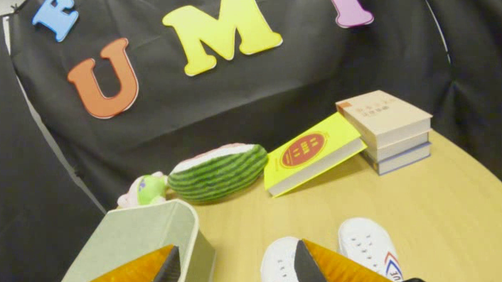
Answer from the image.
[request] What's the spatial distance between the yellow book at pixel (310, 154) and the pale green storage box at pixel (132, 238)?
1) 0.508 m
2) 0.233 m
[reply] 1)
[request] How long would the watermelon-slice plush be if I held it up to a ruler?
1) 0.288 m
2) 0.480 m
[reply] 1)
